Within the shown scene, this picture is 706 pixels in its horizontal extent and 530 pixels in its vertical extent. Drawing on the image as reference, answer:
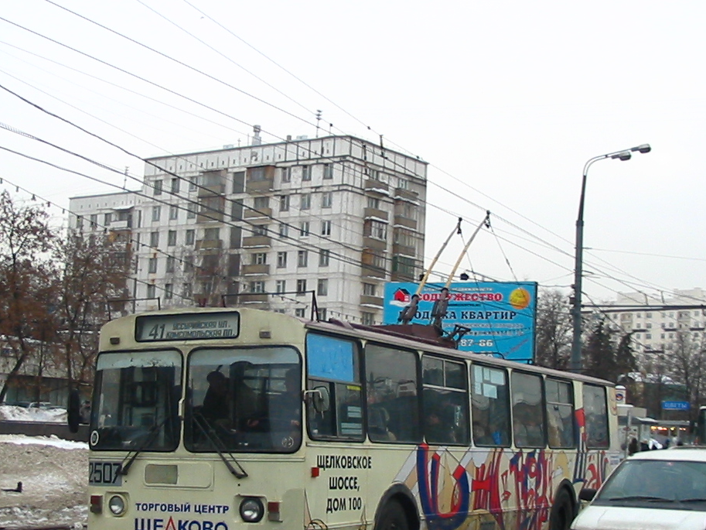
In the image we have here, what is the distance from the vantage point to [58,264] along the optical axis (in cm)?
5112

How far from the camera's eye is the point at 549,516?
1631cm

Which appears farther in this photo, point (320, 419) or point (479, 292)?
point (479, 292)

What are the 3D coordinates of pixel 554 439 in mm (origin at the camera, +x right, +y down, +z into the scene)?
(3165, 2746, 16800)

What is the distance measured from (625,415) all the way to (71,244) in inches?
1153

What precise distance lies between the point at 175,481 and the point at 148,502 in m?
0.35

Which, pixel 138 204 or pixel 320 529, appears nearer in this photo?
pixel 320 529

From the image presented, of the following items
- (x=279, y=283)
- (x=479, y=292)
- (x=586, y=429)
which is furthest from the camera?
(x=279, y=283)

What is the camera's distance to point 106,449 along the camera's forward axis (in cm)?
1048

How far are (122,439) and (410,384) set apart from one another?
3.45 metres

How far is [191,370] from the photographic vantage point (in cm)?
1034

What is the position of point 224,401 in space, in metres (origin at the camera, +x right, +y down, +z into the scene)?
(-1.23, 1.31, 10.11)

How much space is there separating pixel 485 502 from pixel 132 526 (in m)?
5.47

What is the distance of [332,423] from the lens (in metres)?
10.4

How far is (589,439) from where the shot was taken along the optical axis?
725 inches

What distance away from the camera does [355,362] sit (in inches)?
434

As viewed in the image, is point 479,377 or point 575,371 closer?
point 479,377

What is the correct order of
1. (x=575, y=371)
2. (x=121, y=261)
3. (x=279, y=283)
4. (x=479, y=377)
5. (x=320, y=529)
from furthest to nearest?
(x=279, y=283) → (x=121, y=261) → (x=575, y=371) → (x=479, y=377) → (x=320, y=529)

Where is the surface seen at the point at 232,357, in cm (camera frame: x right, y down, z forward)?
(-116, 88, 1022)

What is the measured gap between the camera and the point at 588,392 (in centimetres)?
1865

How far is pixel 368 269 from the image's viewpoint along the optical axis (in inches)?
2947

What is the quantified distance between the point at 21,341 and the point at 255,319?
4090 cm

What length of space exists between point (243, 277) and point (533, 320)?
4204cm
